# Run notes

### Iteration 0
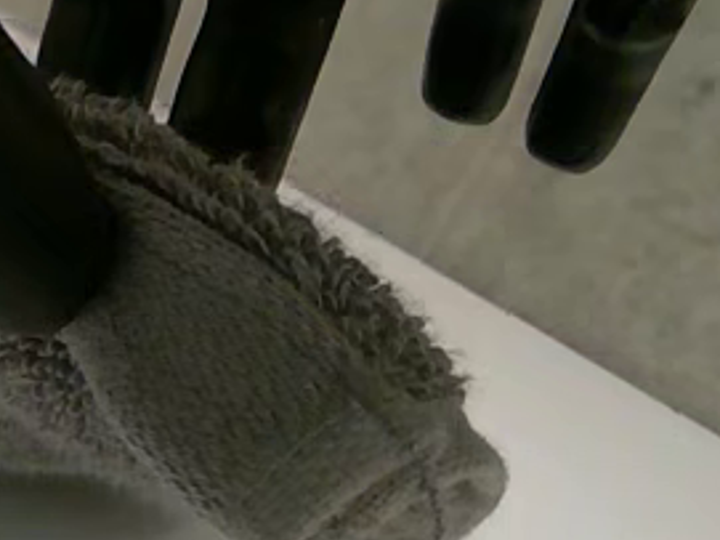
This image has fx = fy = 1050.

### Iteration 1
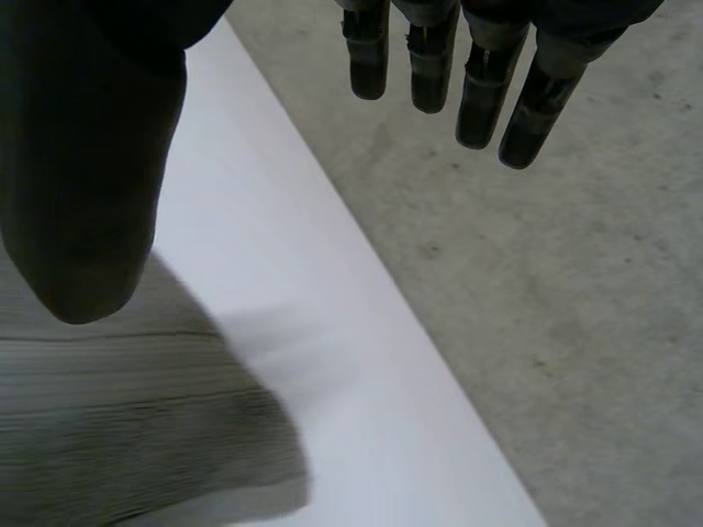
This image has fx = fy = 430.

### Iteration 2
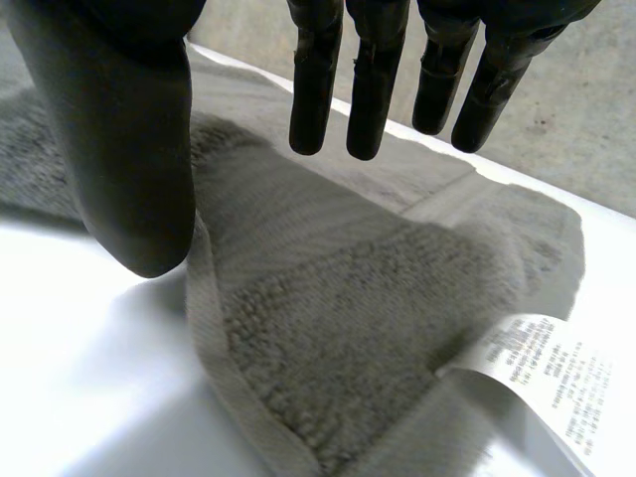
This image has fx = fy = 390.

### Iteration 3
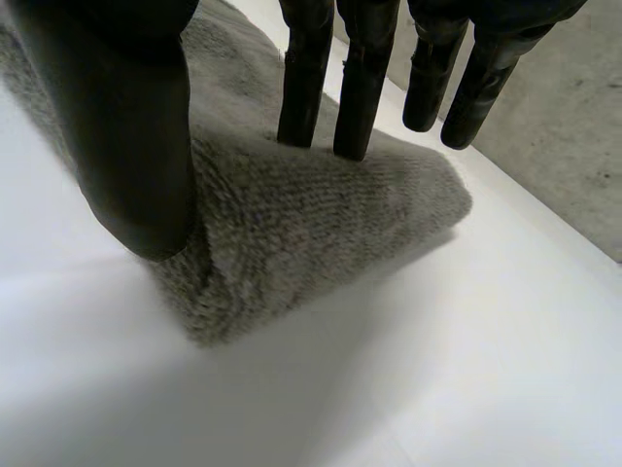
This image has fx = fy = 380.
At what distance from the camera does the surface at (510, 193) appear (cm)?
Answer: 53.5
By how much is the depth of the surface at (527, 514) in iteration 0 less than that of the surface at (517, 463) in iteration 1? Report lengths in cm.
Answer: 15.1
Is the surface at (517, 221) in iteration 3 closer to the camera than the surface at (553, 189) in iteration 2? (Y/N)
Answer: Y
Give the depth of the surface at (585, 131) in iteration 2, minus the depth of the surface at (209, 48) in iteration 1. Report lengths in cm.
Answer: -9.7
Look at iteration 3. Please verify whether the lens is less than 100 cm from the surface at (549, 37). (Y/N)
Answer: Y
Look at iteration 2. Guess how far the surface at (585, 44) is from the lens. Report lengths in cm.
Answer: 52.6
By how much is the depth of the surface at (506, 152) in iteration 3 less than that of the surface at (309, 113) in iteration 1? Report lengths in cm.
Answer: 10.9
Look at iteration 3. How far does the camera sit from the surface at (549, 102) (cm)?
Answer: 55.8
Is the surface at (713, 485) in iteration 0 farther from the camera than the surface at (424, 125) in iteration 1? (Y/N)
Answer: N
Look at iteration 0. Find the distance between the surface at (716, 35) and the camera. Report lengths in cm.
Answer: 58.9
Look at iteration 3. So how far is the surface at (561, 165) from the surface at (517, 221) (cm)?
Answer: 16.8
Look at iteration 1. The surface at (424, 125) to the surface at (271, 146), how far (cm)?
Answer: 21.9
